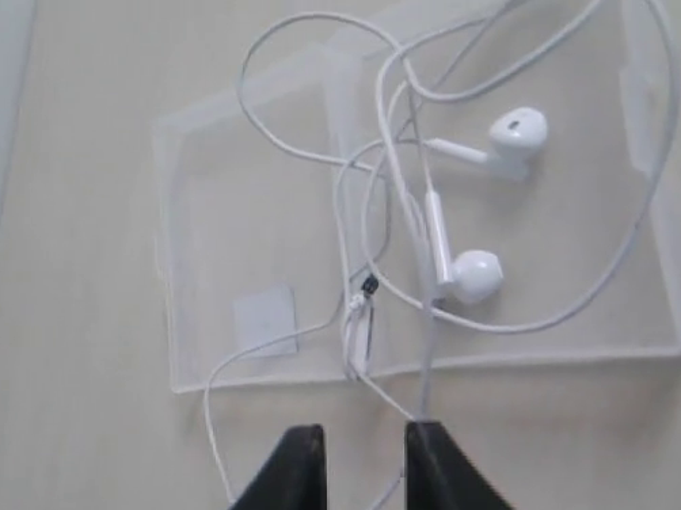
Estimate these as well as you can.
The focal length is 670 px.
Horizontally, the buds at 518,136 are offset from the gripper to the right.
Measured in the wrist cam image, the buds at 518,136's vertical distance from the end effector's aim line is 46 millimetres up.
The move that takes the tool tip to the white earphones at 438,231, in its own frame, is 25 millimetres to the right, 16 millimetres up and 108 millimetres forward.
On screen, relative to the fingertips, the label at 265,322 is higher.
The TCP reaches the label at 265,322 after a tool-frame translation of 36 millimetres to the left, 29 millimetres down and 138 millimetres forward.
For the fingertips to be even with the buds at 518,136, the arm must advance 104 millimetres.
